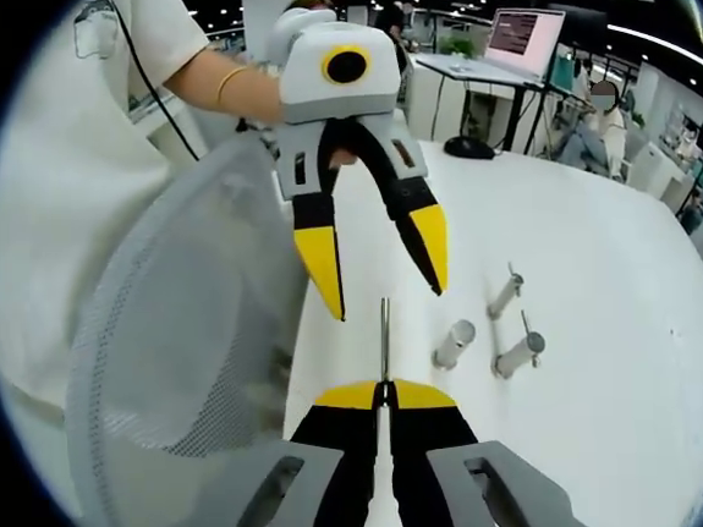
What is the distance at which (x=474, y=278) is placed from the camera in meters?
0.27

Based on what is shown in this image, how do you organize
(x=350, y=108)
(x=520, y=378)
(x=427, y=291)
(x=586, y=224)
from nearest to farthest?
(x=350, y=108), (x=520, y=378), (x=427, y=291), (x=586, y=224)

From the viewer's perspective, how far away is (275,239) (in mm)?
297

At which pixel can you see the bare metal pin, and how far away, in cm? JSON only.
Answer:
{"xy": [456, 340], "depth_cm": 16.5}

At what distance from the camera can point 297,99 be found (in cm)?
13.3

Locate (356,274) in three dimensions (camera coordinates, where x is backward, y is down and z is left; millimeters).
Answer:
(-289, 12, -5)

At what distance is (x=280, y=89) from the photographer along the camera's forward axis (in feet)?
0.42

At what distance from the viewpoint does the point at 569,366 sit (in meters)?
0.19

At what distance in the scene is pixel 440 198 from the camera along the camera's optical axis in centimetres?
37.0

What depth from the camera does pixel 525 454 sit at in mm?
144

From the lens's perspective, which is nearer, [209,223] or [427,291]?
[209,223]

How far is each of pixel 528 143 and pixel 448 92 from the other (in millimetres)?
722

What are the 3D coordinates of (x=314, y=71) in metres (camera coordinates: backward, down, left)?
(-0.118, -0.110, 0.024)

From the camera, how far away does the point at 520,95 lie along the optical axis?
56.3 cm

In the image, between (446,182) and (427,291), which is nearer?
(427,291)

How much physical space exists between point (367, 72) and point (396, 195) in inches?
3.09

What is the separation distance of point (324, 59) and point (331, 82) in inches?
0.67

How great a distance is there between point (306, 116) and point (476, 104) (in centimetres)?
239.7
